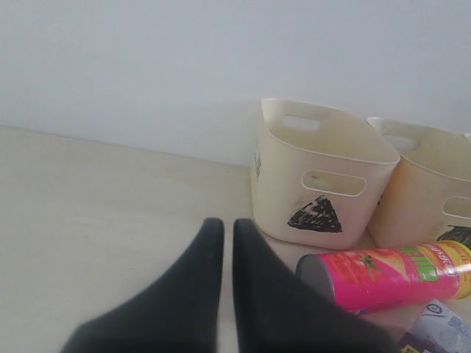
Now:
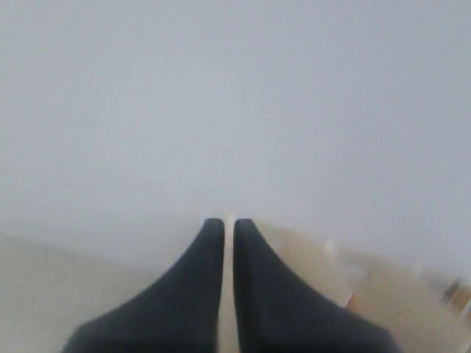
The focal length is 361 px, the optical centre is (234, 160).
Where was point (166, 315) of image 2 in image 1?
on the gripper
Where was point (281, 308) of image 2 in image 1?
on the gripper
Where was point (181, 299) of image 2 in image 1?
on the gripper
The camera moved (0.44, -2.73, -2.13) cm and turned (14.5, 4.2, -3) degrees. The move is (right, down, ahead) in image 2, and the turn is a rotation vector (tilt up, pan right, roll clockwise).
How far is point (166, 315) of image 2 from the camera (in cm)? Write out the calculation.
Match in image 1: it moves with the camera, so can't triangulate
Estimated depth ≈ 6.1 cm
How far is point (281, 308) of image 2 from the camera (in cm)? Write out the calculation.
Match in image 1: it moves with the camera, so can't triangulate
Estimated depth ≈ 6.5 cm
